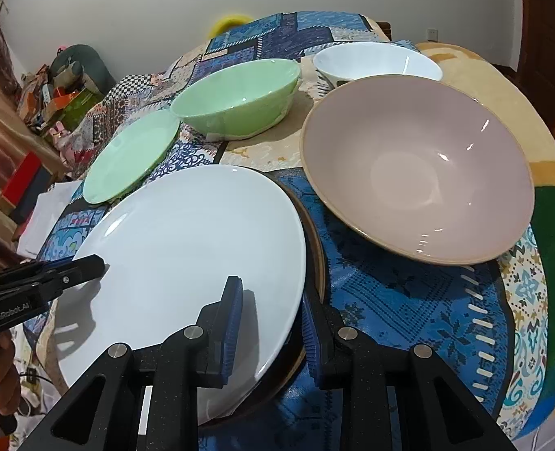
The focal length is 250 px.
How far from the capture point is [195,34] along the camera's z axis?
1117 millimetres

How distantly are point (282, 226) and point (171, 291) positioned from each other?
0.264 ft

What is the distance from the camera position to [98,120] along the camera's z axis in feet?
2.53

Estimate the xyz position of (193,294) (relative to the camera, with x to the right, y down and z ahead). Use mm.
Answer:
(-50, 41, 139)

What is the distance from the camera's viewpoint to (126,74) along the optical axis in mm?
1251

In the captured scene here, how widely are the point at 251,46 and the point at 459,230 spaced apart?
70.1 centimetres

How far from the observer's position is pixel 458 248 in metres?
0.11

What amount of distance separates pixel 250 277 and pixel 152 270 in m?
0.08

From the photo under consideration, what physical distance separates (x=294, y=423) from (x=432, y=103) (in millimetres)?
233

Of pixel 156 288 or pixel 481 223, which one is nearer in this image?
pixel 481 223

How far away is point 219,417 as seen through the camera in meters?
0.08

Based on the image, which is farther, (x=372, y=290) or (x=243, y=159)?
(x=243, y=159)

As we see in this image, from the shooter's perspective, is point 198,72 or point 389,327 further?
point 198,72

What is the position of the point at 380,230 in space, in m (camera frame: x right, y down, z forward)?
(0.061, 0.003, 0.141)

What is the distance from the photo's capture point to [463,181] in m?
0.15

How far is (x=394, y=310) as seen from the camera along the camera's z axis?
12.0 centimetres

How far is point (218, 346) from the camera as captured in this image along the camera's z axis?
0.07 meters

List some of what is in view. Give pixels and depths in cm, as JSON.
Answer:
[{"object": "white bowl", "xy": [376, 61], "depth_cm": 24.8}, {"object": "dark brown plate", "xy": [313, 248], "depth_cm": 13.5}, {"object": "pink bowl", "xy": [417, 167], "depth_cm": 16.9}]
